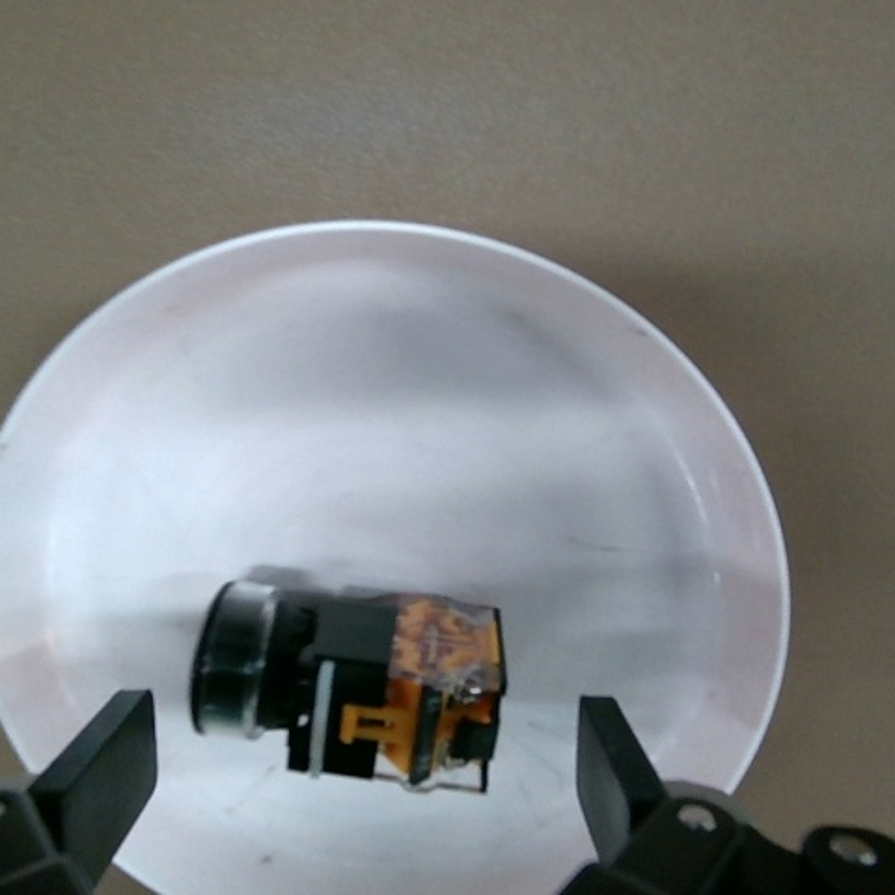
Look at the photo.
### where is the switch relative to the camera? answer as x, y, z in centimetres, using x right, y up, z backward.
(-0.8, -5.0, -15.1)

